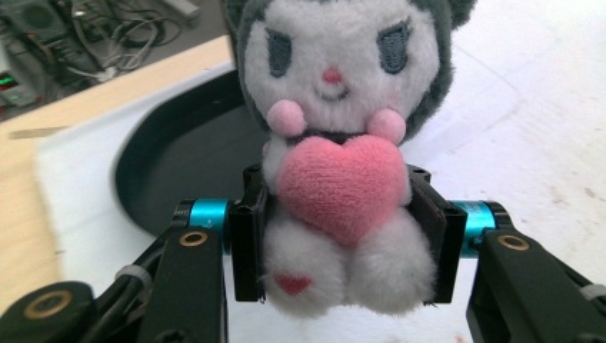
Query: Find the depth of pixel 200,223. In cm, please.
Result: 7.6 centimetres
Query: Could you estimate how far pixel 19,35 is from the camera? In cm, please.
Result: 107.2 centimetres
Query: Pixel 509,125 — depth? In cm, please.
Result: 31.7 centimetres
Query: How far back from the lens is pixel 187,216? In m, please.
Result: 0.078 metres
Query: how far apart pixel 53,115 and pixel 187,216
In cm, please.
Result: 38.7 centimetres
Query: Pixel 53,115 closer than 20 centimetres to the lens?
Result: nope
